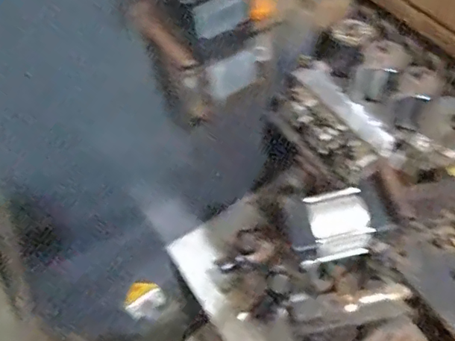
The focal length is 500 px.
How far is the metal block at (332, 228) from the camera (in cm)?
62.3
